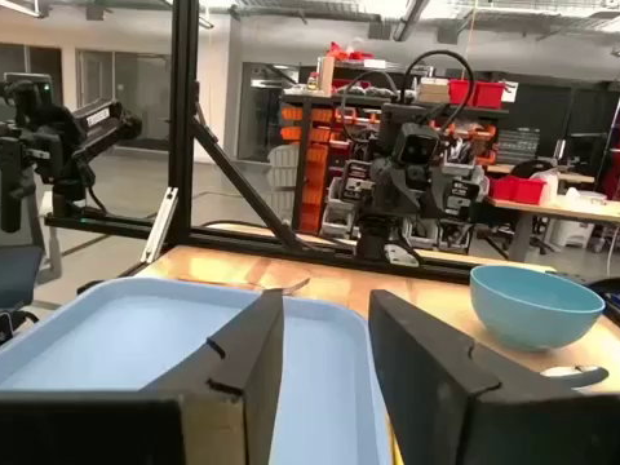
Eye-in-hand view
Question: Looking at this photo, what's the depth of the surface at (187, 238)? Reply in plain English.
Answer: The surface at (187, 238) appears at a camera distance of 0.78 m.

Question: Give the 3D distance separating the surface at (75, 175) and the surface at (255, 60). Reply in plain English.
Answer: The surface at (75, 175) and the surface at (255, 60) sit about 4.96 m from each other.

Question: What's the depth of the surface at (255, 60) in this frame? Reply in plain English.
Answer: In camera coordinates, the surface at (255, 60) has a depth of 5.24 m.

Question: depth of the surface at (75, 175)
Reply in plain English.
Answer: The estimated depth of the surface at (75, 175) from the camera is 0.75 m.

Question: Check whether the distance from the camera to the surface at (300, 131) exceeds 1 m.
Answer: yes

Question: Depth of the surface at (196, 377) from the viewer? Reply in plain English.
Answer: The estimated depth of the surface at (196, 377) from the camera is 0.06 m.

